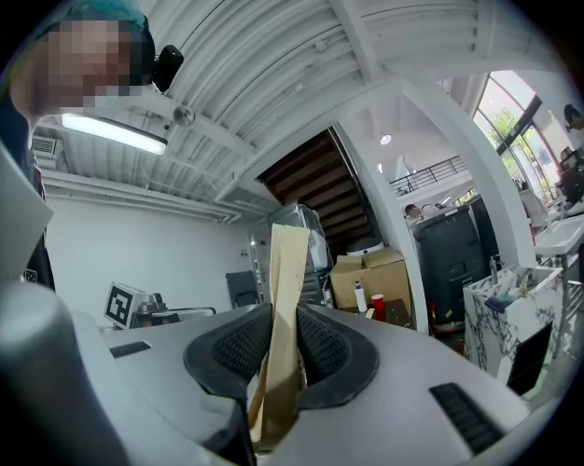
Find the depth of the surface at <359, 167>. (in metres) Round it. Reply in plain English. -> From where the picture was taken, the surface at <359, 167> is about 1.8 meters away.
Given the surface at <292, 146> and the package near <287, 264>, return the one closer to the camera. Reply in plain English. -> Between the surface at <292, 146> and the package near <287, 264>, the one more in the foreground is the package near <287, 264>.
I wonder if the surface at <256, 282> is further away from the camera than the surface at <263, 103>. -> Yes
The surface at <248, 303> and the surface at <223, 109>: which of them is farther from the lens? Reply in plain English. -> From the camera's viewpoint, the farther of the surface at <248, 303> and the surface at <223, 109> is the surface at <248, 303>.
